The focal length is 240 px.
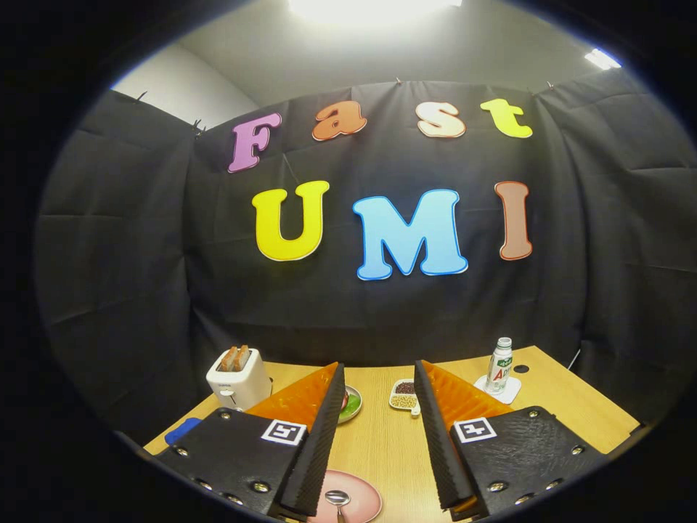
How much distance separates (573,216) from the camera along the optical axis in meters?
0.591

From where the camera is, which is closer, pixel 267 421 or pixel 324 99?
pixel 267 421

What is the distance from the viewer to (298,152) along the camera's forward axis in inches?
31.78

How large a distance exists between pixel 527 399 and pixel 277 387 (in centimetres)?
72.0

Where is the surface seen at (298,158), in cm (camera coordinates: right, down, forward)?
(-19.8, -43.9, 80.6)

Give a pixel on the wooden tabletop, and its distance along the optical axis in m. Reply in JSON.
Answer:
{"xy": [383, 442], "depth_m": 0.352}

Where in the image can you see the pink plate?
(357,497)

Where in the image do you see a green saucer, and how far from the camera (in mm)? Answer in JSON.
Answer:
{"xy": [350, 404], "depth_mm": 492}

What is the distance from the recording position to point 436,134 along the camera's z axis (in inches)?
28.01

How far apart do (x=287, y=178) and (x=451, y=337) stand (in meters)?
0.871

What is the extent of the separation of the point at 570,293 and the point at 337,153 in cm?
107.2

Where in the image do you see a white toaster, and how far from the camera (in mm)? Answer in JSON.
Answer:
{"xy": [237, 378], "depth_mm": 448}

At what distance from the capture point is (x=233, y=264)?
2.775 ft

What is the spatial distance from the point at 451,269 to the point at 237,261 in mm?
761

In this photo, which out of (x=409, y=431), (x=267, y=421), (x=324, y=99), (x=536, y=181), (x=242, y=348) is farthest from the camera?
(x=324, y=99)

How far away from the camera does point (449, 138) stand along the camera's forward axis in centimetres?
69.8

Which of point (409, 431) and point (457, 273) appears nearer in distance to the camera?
point (409, 431)

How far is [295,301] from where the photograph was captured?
0.800m

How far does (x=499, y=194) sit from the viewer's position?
0.670 meters

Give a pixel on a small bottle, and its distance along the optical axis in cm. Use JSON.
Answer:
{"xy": [501, 365], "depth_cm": 43.7}

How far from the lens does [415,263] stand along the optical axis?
72.7 cm

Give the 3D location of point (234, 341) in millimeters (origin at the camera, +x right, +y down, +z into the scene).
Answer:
(-484, 369, 859)
